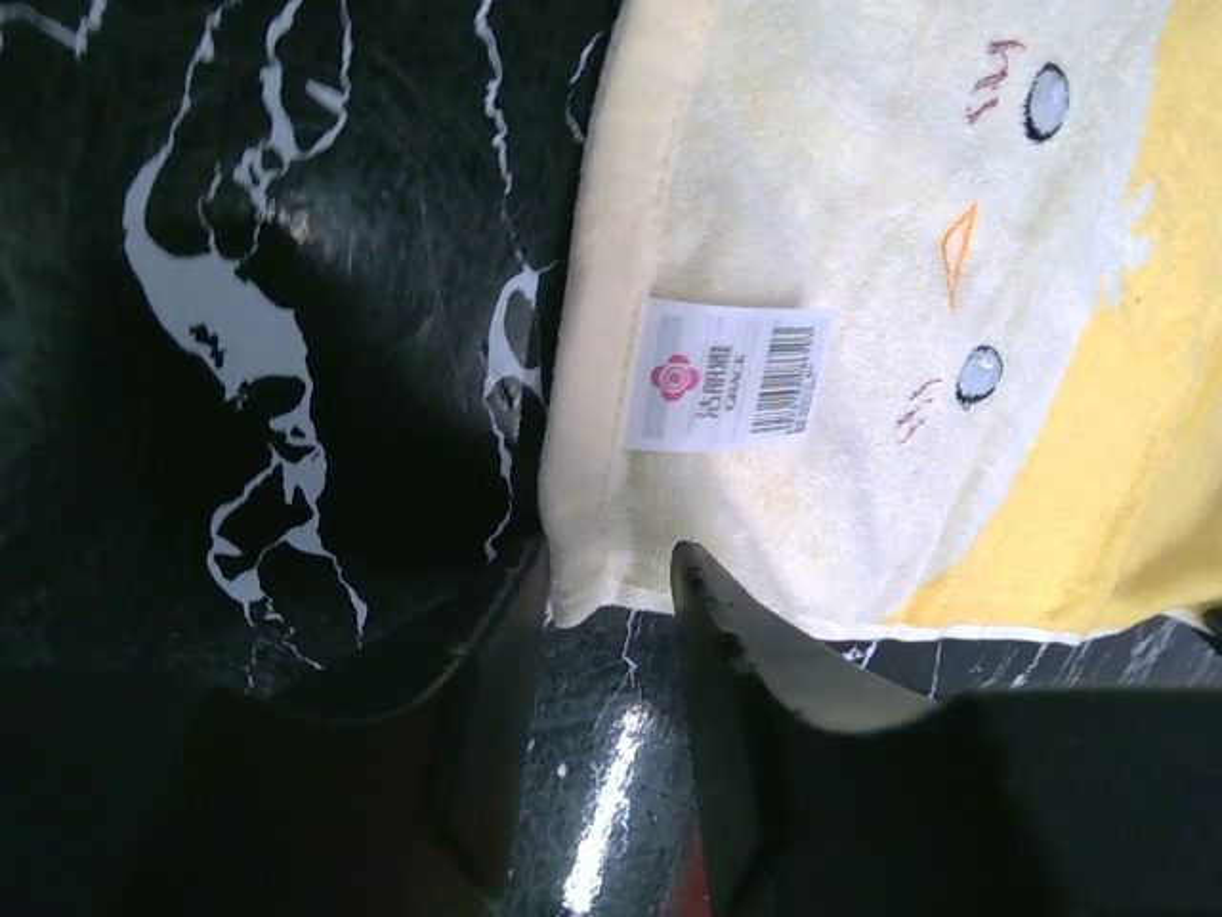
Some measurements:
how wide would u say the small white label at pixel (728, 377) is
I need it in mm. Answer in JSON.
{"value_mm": 32}
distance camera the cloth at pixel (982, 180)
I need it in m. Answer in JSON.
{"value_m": 0.194}
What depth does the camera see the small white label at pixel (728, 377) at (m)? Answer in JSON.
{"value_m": 0.162}
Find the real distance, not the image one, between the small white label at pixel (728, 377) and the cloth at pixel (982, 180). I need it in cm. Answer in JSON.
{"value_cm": 9.6}
